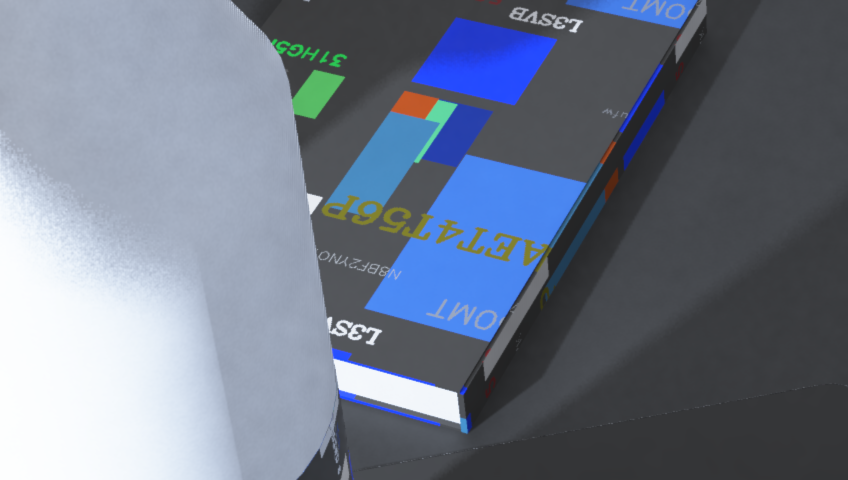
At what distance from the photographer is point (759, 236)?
79.9cm

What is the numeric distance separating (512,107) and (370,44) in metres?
0.06

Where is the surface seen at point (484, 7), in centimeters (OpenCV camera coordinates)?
(2.0, -7.6, 86.5)

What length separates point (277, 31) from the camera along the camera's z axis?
0.87 metres

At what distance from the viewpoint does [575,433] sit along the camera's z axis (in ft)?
2.42

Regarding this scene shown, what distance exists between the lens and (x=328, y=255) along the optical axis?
0.79m

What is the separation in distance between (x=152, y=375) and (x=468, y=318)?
277 millimetres

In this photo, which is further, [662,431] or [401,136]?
[401,136]

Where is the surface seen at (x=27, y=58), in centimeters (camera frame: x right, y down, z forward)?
(-6.9, -3.1, 45.9)

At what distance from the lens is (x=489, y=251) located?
30.71 inches

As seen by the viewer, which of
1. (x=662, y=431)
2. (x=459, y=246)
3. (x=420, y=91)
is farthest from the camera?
(x=420, y=91)

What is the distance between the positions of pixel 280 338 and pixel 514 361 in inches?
10.46

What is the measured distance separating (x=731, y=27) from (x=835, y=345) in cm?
15.0

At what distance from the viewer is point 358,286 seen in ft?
2.54

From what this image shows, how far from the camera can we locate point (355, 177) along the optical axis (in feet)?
2.66

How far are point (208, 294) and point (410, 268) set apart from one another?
294 mm

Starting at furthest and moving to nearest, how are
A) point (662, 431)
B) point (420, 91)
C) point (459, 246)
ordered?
point (420, 91) > point (459, 246) > point (662, 431)

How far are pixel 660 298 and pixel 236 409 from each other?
0.30 metres

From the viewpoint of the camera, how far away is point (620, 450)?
0.73m

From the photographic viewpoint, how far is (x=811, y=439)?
727mm

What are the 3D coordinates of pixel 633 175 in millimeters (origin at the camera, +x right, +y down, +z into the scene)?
(65, -20, 824)

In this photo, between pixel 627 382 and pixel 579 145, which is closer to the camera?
pixel 627 382

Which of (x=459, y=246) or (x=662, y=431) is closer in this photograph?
(x=662, y=431)
